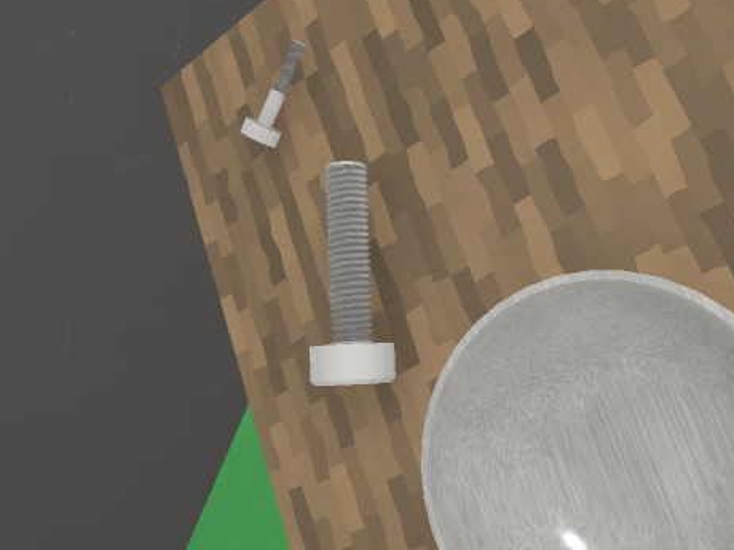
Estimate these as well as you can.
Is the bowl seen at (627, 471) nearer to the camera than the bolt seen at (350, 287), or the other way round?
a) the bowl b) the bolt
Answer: a
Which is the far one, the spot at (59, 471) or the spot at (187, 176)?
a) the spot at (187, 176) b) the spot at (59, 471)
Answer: b
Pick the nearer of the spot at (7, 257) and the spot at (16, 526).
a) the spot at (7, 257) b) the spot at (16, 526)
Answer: a
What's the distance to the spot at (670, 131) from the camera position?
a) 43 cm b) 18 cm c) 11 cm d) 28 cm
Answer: d
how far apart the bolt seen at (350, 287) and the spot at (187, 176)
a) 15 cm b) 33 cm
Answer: a
